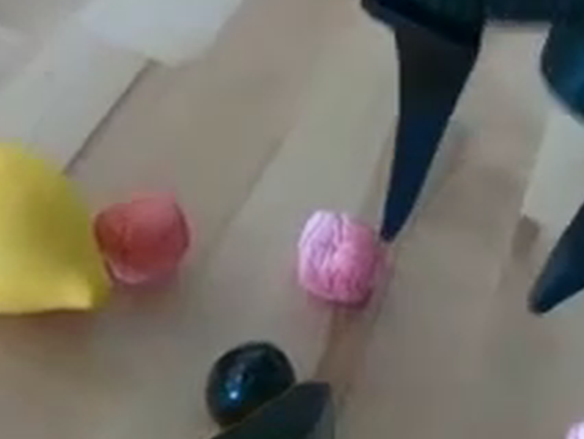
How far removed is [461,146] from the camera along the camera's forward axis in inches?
13.25

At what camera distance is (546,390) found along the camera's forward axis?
273mm

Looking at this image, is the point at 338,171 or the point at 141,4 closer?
the point at 338,171

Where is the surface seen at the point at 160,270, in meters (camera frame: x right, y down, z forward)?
(-0.037, 0.015, 0.270)

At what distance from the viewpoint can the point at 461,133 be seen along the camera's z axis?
341mm

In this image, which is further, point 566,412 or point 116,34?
point 116,34

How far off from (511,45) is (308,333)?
18.2cm

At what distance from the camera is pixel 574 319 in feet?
0.960

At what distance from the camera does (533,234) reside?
315mm

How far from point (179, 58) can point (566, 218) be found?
15.4 cm

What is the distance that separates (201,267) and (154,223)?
25 mm

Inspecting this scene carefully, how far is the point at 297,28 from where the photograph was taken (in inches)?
14.27

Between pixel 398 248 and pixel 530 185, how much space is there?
0.067 metres

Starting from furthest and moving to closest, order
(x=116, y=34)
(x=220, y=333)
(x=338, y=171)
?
(x=116, y=34)
(x=338, y=171)
(x=220, y=333)

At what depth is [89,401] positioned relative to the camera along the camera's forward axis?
0.247 meters

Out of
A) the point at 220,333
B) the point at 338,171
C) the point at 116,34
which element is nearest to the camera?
the point at 220,333

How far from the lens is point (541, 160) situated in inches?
13.40

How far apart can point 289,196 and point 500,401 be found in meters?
0.099

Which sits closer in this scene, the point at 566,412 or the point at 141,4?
the point at 566,412

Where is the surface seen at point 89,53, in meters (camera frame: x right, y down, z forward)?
(-0.069, -0.058, 0.332)

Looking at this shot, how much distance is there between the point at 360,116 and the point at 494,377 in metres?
0.115

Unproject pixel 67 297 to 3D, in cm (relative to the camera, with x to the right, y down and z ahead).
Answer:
(-5.7, 2.1, 24.2)

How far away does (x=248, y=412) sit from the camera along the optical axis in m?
0.237
